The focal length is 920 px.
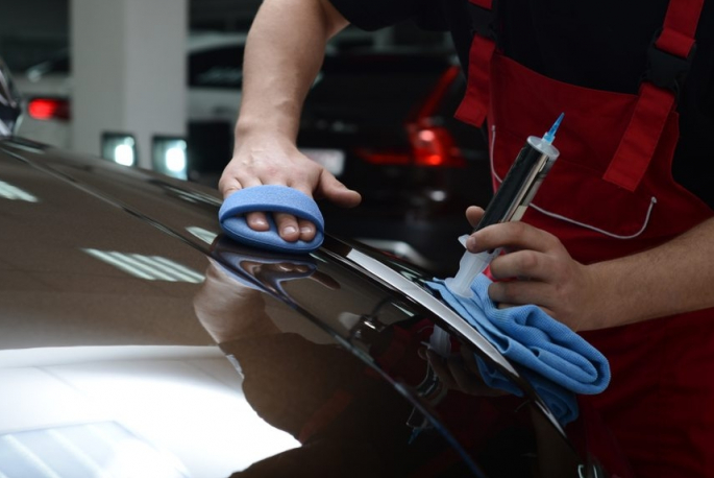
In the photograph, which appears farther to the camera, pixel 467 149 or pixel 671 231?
pixel 467 149

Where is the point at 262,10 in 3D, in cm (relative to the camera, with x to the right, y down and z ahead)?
(-15, -35, 141)

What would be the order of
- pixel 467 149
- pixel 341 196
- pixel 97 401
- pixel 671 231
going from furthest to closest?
1. pixel 467 149
2. pixel 671 231
3. pixel 341 196
4. pixel 97 401

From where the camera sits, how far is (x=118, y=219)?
34.5 inches

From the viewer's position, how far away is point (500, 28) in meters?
1.27

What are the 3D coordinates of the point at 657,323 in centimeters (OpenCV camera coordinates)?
(41, 11, 124)

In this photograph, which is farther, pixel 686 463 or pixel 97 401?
pixel 686 463

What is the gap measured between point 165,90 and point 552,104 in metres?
5.34

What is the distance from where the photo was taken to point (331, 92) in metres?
4.45

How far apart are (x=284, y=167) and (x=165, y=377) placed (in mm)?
446

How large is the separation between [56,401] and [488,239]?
44 cm

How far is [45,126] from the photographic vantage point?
5.55m

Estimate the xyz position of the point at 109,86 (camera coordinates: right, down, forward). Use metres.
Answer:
(-1.66, -1.03, 6.16)

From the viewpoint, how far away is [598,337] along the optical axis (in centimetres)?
125

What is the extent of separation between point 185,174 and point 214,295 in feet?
7.49

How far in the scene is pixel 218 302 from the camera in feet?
2.37

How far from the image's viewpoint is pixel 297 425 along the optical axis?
0.62 metres

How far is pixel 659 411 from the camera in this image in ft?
4.06

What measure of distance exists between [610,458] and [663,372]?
0.37 metres

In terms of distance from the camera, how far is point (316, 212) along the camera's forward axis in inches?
36.3

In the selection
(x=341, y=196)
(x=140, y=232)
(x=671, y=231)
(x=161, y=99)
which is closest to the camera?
(x=140, y=232)

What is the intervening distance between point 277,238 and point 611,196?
0.54 metres

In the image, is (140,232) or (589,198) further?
(589,198)
